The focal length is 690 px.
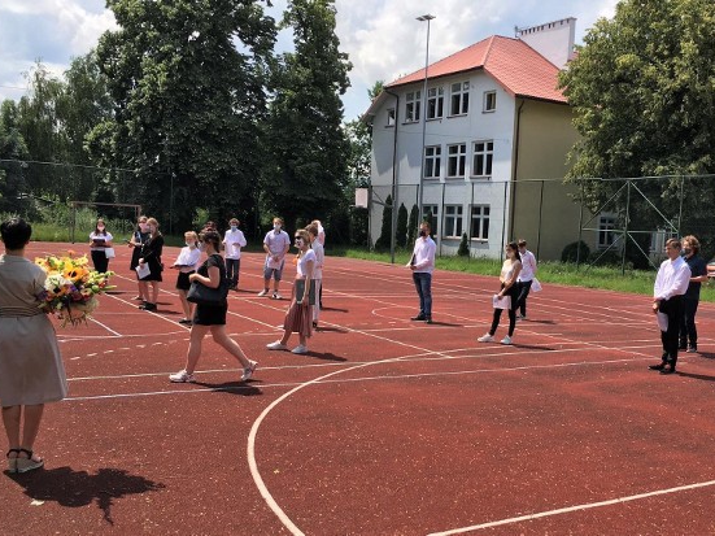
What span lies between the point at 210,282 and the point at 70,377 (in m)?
1.95

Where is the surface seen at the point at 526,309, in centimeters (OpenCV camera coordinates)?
(407, 100, 1670)

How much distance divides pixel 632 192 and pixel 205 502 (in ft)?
95.0

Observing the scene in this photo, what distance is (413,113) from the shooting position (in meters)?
43.4

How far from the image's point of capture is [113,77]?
138ft

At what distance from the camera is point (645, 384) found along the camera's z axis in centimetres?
884

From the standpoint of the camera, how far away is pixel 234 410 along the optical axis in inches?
266

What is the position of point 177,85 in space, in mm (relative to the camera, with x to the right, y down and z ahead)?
(-10192, -10339, 39096)

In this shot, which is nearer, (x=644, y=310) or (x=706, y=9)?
(x=644, y=310)

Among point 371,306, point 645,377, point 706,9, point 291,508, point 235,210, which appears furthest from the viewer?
point 235,210

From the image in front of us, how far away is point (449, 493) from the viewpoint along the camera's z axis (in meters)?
4.92

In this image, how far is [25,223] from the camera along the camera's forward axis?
194 inches

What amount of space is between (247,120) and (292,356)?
35827mm

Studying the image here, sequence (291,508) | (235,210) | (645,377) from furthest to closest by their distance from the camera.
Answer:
(235,210)
(645,377)
(291,508)

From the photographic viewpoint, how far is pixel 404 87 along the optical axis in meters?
43.6

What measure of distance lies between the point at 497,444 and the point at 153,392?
141 inches

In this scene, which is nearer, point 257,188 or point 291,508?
point 291,508

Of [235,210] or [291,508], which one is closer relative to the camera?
[291,508]

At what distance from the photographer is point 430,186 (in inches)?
1649

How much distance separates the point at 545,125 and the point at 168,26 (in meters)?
22.3

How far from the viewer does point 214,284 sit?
767cm

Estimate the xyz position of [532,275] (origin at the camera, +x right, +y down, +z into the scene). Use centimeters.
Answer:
(360, 16, 1424)

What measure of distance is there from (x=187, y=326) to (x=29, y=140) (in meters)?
46.6
